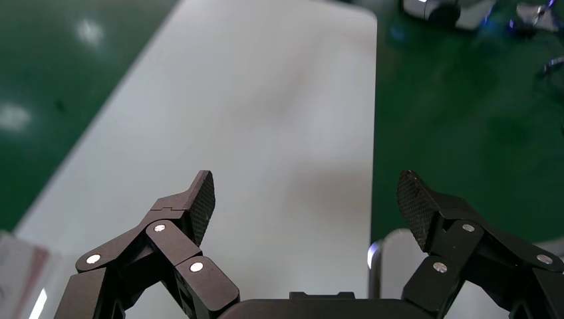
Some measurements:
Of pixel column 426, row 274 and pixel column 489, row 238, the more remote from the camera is pixel column 489, row 238.
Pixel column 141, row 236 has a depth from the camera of 10.6 cm.
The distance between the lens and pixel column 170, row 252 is 9.3 cm.
